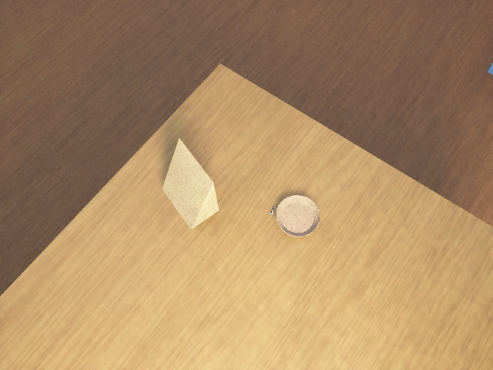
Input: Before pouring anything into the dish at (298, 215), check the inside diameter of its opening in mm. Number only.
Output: 84
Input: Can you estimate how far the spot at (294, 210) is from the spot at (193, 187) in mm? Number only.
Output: 210
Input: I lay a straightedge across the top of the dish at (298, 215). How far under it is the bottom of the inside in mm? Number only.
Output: 11
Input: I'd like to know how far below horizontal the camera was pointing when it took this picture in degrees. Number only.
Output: 66
